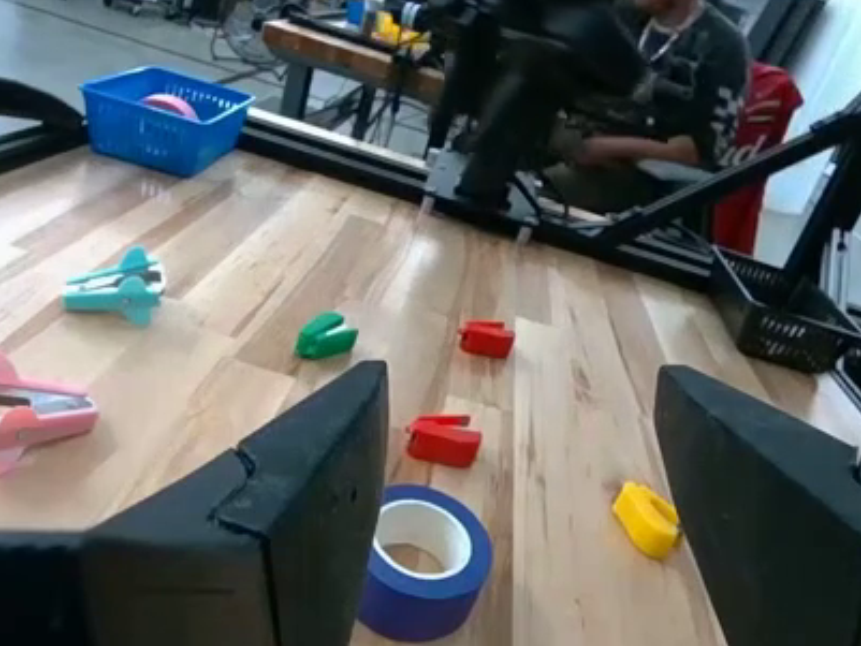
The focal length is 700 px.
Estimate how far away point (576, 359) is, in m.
0.561
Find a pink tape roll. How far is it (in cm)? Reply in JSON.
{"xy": [168, 101], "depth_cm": 67.4}
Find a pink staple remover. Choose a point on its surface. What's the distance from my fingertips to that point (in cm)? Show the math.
Where the fingertips would meet: at (531, 409), depth ≈ 11.0 cm
Pink staple remover: at (20, 413), depth ≈ 30.4 cm
Forward = object depth - fingertip depth = 30.4 - 11.0 = 19.4 cm
Right of the fingertips ≈ -20.7 cm
Down from the fingertips ≈ 3.6 cm
Distance = sqrt(forward^2 + right^2 + down^2) = sqrt(19.4^2 + (-20.7)^2 + 3.6^2) = 28.6 cm
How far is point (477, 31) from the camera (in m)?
0.478
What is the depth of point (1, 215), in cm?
49.5
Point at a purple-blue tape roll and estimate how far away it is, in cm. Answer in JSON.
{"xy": [415, 604], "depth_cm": 27.3}
